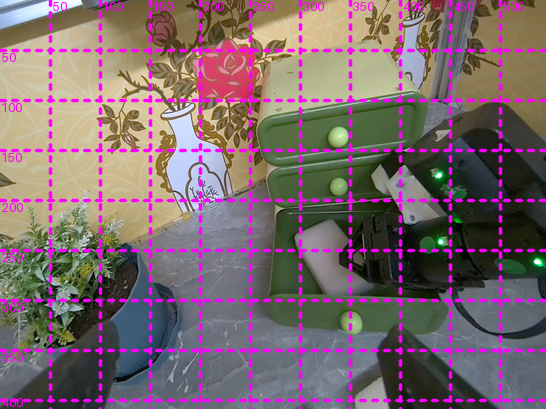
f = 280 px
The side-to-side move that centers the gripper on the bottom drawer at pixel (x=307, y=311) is 7.0 cm right.
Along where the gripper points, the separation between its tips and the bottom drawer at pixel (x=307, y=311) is 15.1 cm.
